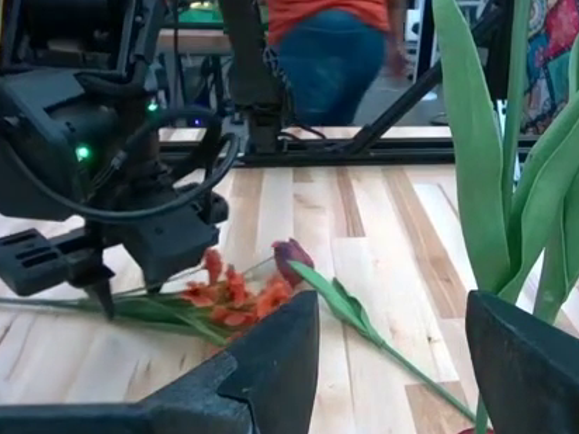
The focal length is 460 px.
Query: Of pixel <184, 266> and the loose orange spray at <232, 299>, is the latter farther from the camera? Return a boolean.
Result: True
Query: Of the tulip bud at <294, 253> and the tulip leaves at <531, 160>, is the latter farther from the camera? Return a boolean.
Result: False
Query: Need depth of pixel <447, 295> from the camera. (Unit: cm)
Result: 44.6 cm
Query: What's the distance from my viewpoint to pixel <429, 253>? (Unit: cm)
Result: 51.3 cm
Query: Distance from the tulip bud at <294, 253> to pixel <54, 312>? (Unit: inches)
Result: 9.1 in
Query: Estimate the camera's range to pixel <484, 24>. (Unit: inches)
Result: 24.9 in
